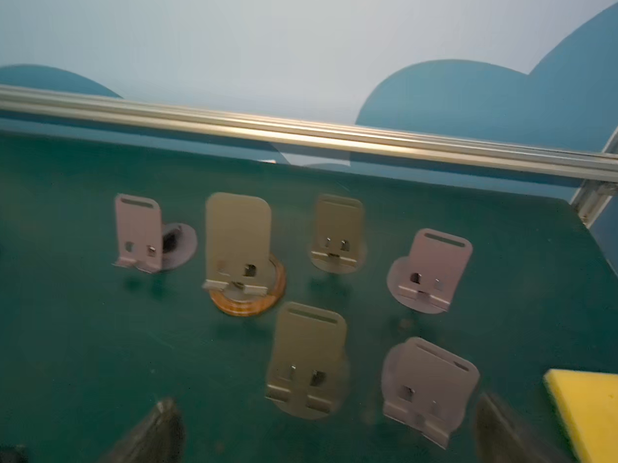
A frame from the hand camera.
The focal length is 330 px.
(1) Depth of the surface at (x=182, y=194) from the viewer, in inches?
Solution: 21.2
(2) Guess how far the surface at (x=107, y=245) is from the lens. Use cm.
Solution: 46.0
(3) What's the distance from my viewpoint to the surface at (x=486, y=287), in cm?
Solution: 41.9
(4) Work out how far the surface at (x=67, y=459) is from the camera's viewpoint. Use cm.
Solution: 28.7
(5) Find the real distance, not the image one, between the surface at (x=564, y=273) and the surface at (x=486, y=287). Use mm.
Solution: 120
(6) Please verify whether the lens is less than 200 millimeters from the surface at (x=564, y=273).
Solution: no
